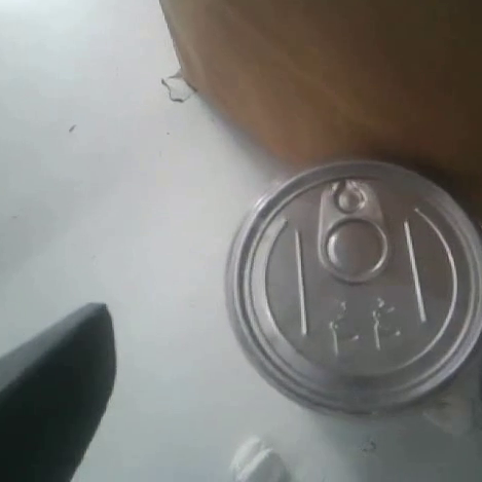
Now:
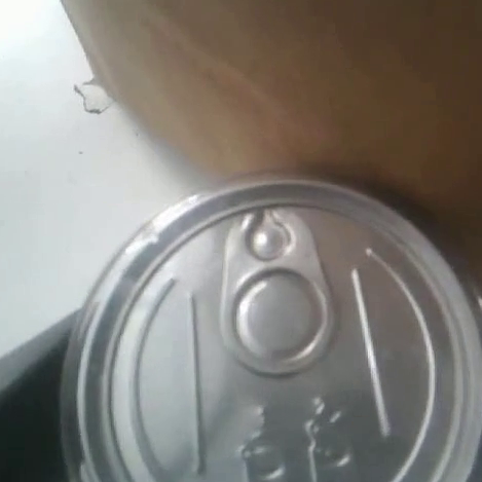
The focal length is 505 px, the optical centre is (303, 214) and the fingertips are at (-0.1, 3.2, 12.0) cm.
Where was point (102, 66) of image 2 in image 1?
[194, 62]
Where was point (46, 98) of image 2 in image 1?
[139, 87]
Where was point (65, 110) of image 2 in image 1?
[154, 97]
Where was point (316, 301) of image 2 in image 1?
[380, 240]
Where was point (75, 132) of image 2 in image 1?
[163, 116]
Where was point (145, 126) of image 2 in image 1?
[221, 115]
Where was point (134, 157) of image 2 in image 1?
[210, 138]
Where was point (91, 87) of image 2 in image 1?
[175, 81]
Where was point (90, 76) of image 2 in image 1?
[175, 71]
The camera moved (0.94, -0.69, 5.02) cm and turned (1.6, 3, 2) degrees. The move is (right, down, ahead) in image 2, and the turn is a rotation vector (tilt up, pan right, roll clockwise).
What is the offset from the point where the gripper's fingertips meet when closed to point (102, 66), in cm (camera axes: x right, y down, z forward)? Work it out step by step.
In image 1: (194, 62)
Lens distortion: small
Without the rotation = (194, 62) rotated by (-1.6, -3, -2) degrees = (162, 80)
Parallax in x = 162 - 102 = 60 px
Pixels from centre = 162 - 303 = -141 px
Depth = (focal length · move right - pixels from centre · move ahead) / parallax = (505 · 0.94 - (-141) · 5.02) / 60 = (474.7 - (-707.82)) / 60 = 1182.52 / 60 = 19.7 cm
Right of the camera = (x - centre x) · depth / focal length = (102 - 303) · 19.7 / 505 = -7.8 cm
Down from the camera = (y - centre y) · depth / focal length = (66 - 214) · 19.7 / 505 = -5.8 cm
From the fingertips = (right, down, depth) - fingertips = (-7.8, -5.8, 19.7) - (-0.1, 3.2, 12.0) = (-7.7, -9.0, 7.7) cm
Between the fingers? no
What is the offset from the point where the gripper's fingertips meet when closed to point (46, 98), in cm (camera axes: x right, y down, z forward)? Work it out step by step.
In image 1: (139, 87)
Lens distortion: small
Without the rotation = (139, 87) rotated by (-1.6, -3, -2) degrees = (106, 106)
Parallax in x = 106 - 46 = 60 px
Pixels from centre = 106 - 303 = -197 px
Depth = (focal length · move right - pixels from centre · move ahead) / parallax = (505 · 0.94 - (-197) · 5.02) / 60 = (474.7 - (-988.94)) / 60 = 1463.64 / 60 = 24.4 cm
Right of the camera ≈ -12.3 cm
Down from the camera ≈ -5.5 cm
From the fingertips = (right, down, depth) - fingertips = (-12.3, -5.5, 24.4) - (-0.1, 3.2, 12.0) = (-12.2, -8.7, 12.4) cm
Between the fingers? no
